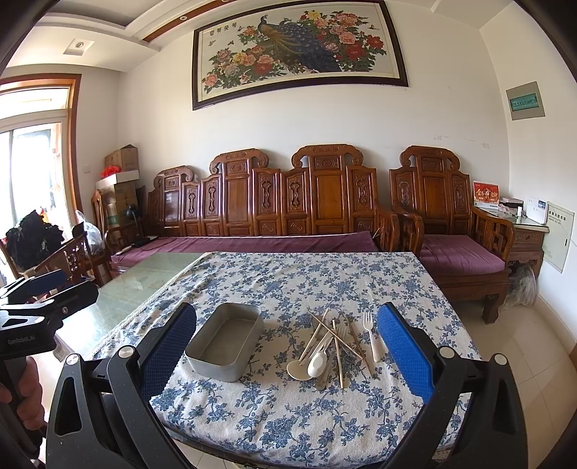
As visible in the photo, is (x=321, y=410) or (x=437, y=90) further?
(x=437, y=90)

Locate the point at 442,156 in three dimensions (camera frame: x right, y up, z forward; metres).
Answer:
(1.165, 0.653, 1.273)

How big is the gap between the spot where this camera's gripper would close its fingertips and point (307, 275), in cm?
66.8

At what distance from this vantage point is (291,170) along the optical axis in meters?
1.58

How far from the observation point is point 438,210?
134.4 cm

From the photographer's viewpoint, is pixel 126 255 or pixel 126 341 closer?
pixel 126 341

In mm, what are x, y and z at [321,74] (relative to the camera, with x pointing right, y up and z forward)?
(259, 1278, 1315)

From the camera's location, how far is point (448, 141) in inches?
49.57

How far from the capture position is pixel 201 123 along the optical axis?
5.433 ft

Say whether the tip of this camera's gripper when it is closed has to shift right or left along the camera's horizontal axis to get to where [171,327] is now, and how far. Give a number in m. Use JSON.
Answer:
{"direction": "left", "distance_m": 0.054}

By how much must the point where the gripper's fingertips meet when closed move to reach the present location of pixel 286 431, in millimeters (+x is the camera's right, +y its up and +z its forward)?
(-2, -269, 136)

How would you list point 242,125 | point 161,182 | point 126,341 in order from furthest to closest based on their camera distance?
point 161,182
point 242,125
point 126,341

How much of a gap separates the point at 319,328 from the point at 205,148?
178.7 cm

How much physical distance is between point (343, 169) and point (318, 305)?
1167mm

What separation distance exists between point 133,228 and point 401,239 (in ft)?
7.12

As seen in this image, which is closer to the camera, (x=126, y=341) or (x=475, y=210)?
(x=126, y=341)

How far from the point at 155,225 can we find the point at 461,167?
9.183 ft

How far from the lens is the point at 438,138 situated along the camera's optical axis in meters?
1.28

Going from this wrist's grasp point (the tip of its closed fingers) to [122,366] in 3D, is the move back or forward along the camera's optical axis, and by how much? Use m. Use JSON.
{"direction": "back", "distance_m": 0.074}

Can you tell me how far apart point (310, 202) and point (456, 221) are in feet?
3.74

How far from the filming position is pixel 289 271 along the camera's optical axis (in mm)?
827

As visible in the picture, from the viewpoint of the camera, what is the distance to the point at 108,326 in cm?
50.9

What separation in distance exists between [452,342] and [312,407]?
35.5 cm

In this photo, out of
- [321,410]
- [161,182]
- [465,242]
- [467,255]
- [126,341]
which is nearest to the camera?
[321,410]

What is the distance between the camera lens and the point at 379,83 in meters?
1.24

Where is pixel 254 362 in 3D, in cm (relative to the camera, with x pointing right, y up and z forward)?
(-7.1, -25.5, 42.6)

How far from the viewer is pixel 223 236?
1769mm
